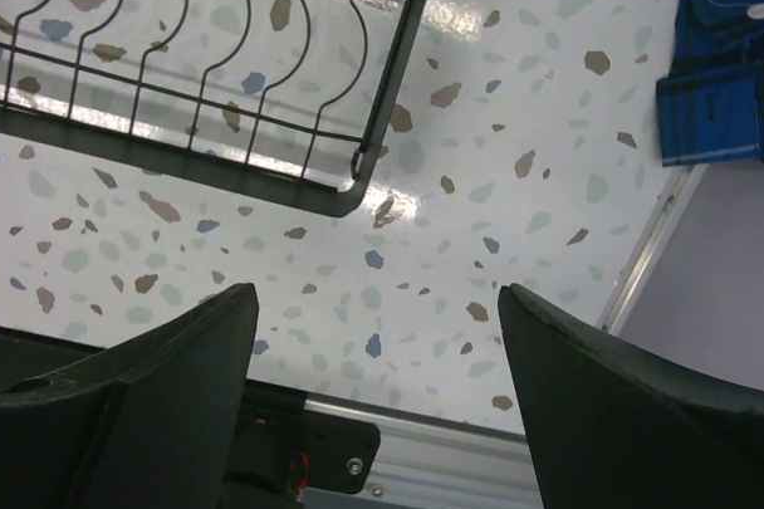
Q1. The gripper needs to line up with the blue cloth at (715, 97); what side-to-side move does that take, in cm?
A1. 21.6 cm to the right

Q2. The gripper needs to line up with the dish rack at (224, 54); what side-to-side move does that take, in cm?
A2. 9.7 cm to the left

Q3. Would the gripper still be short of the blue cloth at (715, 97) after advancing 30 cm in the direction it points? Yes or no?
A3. no

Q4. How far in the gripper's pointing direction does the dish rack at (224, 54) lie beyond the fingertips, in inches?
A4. approx. 7.9 in

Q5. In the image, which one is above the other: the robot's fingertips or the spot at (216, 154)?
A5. the spot at (216, 154)

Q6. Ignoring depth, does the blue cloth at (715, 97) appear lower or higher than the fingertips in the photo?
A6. higher

